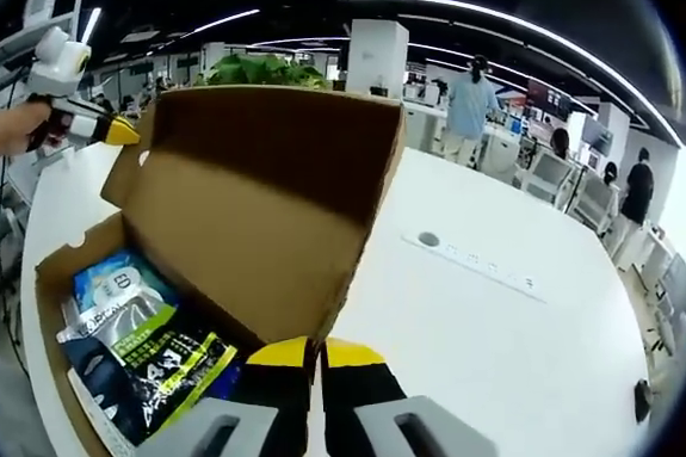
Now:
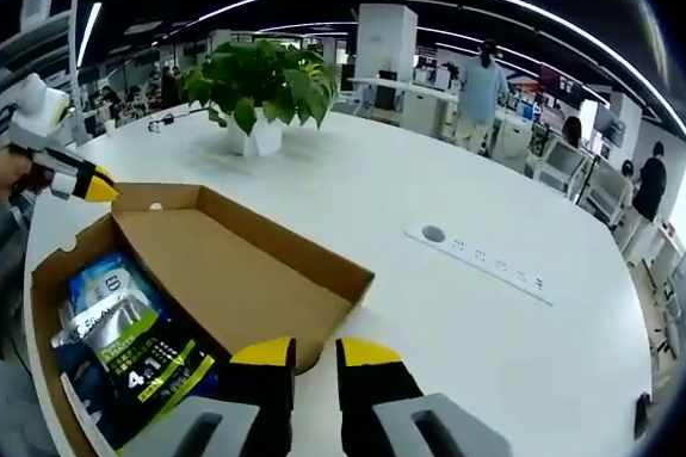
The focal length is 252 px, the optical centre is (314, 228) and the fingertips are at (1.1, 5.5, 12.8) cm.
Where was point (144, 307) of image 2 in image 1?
[159, 302]
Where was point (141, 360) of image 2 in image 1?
[159, 353]
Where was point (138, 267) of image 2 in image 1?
[150, 265]
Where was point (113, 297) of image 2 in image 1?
[124, 294]
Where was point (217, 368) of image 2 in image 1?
[239, 359]
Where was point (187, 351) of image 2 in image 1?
[208, 343]
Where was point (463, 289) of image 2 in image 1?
[458, 288]
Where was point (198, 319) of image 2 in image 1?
[220, 303]
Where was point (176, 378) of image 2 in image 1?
[199, 369]
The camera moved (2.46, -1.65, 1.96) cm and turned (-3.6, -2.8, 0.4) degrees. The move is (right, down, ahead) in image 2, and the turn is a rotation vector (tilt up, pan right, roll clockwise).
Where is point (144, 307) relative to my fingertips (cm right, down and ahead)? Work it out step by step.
Match in image 1: (159, 302)
Lens distortion: too large to triangulate
Depth ~ 19.6 cm
Right of the camera ~ -16.6 cm
Down from the camera ~ 7.7 cm
Offset = (right, down, depth) - fingertips = (-16.6, 7.7, 19.6) - (1.1, 5.5, 12.8) = (-17.7, 2.2, 6.8) cm
Is that point where the fingertips would close? no
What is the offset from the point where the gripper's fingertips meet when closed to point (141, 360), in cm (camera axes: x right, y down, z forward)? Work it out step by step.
Match in image 1: (159, 353)
Lens distortion: too large to triangulate
Depth ~ 14.4 cm
Right of the camera ~ -13.8 cm
Down from the camera ~ 10.5 cm
Offset = (right, down, depth) - fingertips = (-13.8, 10.5, 14.4) - (1.1, 5.5, 12.8) = (-14.9, 5.0, 1.6) cm
Is that point where the fingertips would close? no
